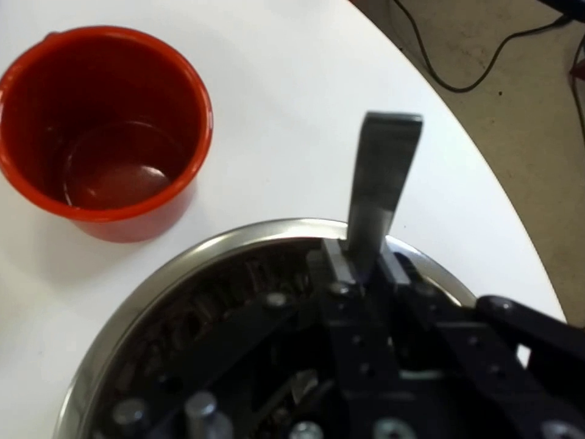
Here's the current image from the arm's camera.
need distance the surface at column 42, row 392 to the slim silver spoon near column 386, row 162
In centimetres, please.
21.5 cm
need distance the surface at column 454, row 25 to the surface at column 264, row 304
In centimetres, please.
154.3 cm
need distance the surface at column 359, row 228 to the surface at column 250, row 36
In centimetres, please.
21.3 cm
